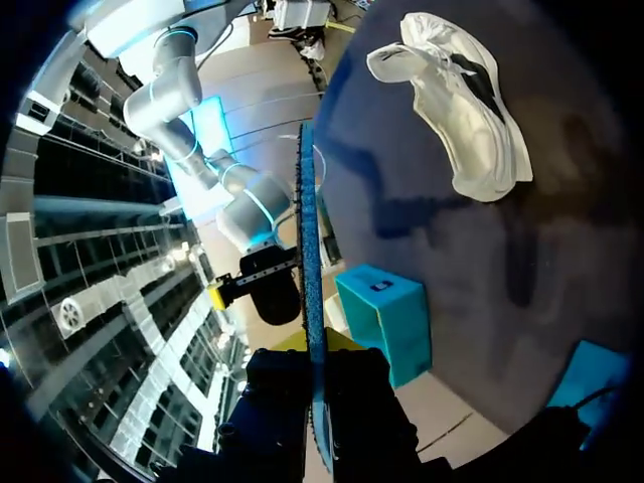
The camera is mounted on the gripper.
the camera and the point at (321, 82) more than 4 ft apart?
Yes.
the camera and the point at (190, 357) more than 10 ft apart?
Yes.
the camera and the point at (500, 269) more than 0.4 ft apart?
Yes.
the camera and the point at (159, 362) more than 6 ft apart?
Yes.
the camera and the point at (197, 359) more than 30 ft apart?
No.
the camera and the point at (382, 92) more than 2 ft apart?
No.
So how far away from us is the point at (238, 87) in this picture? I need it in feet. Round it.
Around 6 ft.
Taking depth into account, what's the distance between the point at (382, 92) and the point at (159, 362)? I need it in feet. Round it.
Around 19 ft.
